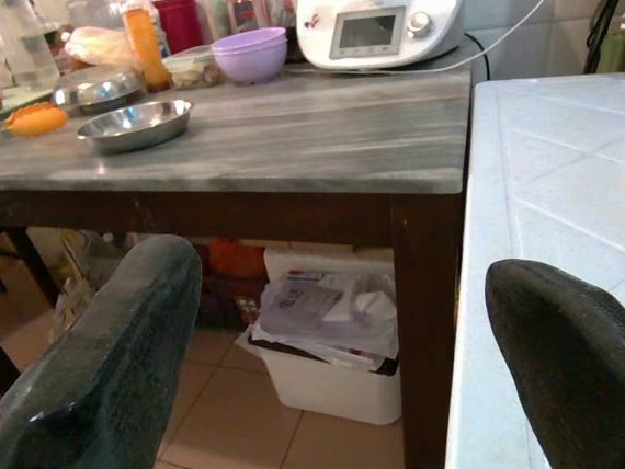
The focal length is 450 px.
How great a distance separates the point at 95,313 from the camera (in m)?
0.068

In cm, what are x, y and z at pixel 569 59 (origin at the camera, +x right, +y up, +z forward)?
(52.8, 35.9, 90.4)

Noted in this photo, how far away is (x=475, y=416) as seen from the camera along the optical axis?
180 millimetres

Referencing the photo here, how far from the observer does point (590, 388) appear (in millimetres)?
66

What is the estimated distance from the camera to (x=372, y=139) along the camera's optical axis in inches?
19.26

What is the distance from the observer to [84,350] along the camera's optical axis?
0.201 feet

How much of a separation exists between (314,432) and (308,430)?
0.047 feet

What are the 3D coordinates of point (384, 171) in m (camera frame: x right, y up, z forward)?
(0.067, 0.059, 0.415)

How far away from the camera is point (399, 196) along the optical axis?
0.404 m

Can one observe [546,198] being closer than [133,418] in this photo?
No

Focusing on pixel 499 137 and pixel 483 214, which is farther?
pixel 499 137

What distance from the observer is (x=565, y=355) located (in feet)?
0.239

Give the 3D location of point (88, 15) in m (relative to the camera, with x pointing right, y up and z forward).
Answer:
(-0.546, 0.534, 1.090)

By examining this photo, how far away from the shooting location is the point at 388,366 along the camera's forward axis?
2.845 feet

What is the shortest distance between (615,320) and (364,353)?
80.6 cm

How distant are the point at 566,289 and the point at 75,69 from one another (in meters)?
1.053

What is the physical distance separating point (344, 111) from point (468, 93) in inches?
6.66

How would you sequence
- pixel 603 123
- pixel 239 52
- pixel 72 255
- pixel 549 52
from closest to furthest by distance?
1. pixel 603 123
2. pixel 239 52
3. pixel 549 52
4. pixel 72 255

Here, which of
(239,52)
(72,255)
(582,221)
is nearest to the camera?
(582,221)

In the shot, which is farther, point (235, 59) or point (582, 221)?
point (235, 59)

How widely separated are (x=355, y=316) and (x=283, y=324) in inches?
5.85

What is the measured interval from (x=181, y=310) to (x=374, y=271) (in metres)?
0.923

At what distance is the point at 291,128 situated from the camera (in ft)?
1.842
